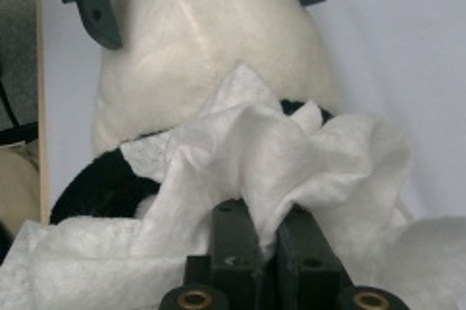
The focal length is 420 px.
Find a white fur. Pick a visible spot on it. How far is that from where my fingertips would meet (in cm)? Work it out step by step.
Where the fingertips would meet: pixel (248, 226), depth ≈ 11.2 cm
White fur: pixel (205, 22), depth ≈ 16.5 cm
Forward = object depth - fingertip depth = 16.5 - 11.2 = 5.3 cm
Right of the fingertips ≈ -1.3 cm
Down from the fingertips ≈ -7.8 cm
Straight-line distance = √(forward² + right² + down²) = √(5.3² + (-1.3)² + (-7.8)²) = 9.5 cm
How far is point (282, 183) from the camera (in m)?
0.101
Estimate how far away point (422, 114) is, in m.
0.275
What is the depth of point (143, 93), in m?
0.171
